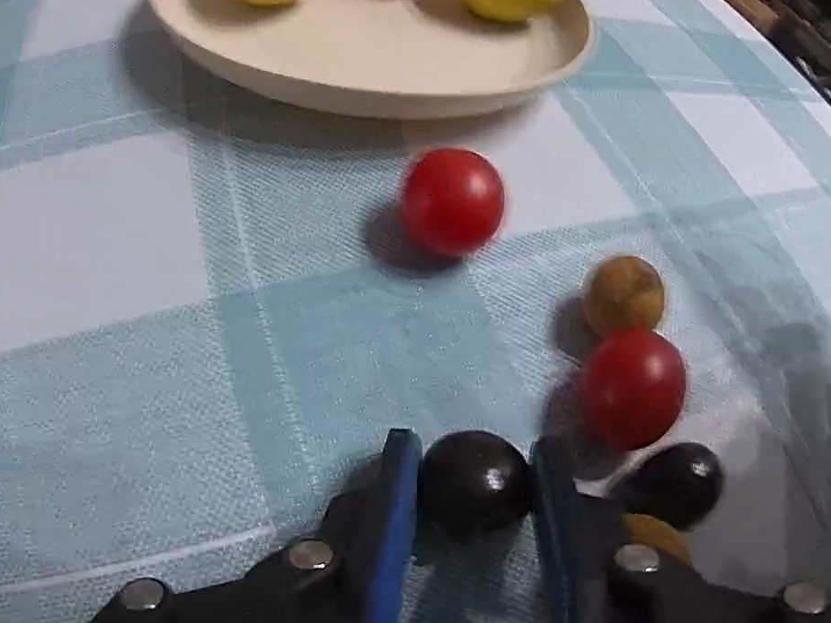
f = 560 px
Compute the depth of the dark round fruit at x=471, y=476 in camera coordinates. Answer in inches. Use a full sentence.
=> From the viewpoint of this photo, the dark round fruit at x=471, y=476 is 4.7in away.
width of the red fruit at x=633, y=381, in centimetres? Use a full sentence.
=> Width-wise, the red fruit at x=633, y=381 comes in at 3.3cm.
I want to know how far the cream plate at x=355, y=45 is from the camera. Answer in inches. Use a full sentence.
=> Looking through the camera, the cream plate at x=355, y=45 is about 9.7in away.
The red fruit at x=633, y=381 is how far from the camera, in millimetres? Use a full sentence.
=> Along the camera's viewing axis, the red fruit at x=633, y=381 is 154mm out.
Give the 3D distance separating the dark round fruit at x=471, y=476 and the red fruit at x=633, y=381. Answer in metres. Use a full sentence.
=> The real-world distance between the dark round fruit at x=471, y=476 and the red fruit at x=633, y=381 is approximately 0.060m.
